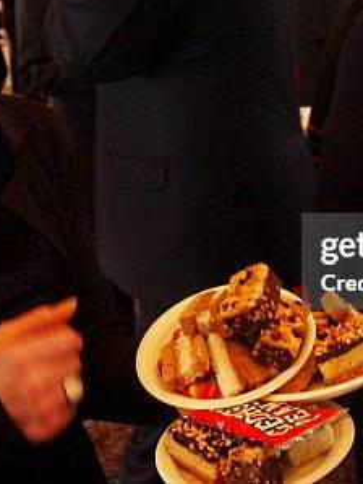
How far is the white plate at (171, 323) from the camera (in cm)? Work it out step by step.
Opposite edges: (138, 345), (313, 345)
Physical size ≈ 18.0 cm
Size in the image = 313 − 138 = 175 px
Focal length ≈ 820 px
Distance = focal length × physical size ÷ size in the image = 820 × 18.0 ÷ 175 = 84.3 cm
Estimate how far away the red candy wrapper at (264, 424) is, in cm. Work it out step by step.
Opposite edges: (184, 416), (323, 425)
Physical size ≈ 13.5 cm
Size in the image = √((323 − 184)² + (425 − 416)²) = 139 px
Distance = focal length × physical size ÷ size in the image = 820 × 13.5 ÷ 139 = 79.6 cm
